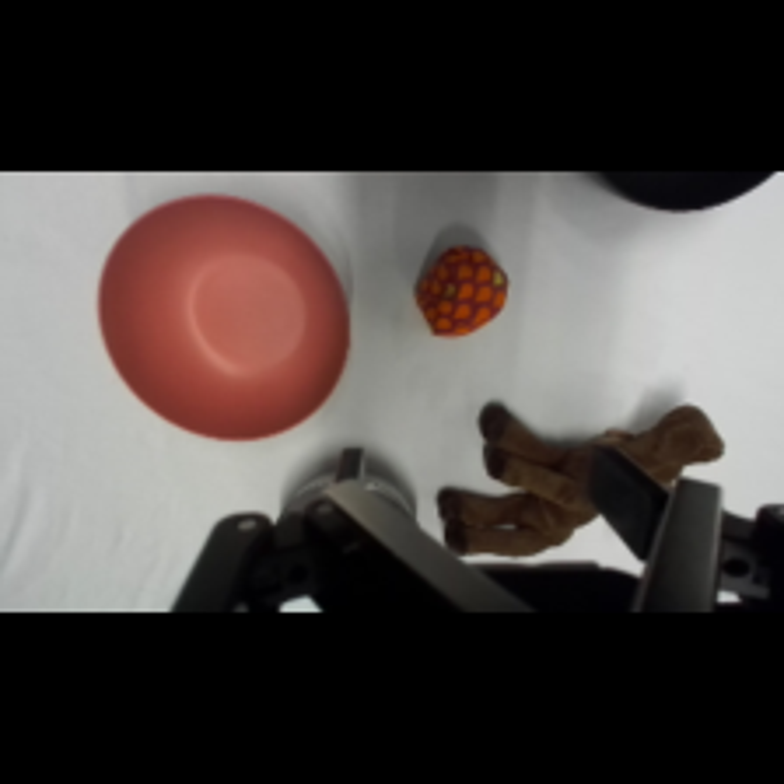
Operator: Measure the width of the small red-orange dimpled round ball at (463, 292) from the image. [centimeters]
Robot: 7 cm
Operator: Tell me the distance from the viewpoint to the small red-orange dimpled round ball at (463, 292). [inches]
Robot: The small red-orange dimpled round ball at (463, 292) sits about 12 in away.
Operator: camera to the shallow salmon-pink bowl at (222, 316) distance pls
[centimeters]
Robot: Its depth is about 35 cm.
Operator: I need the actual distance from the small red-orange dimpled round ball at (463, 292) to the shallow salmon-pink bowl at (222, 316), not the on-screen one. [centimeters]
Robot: approx 20 cm
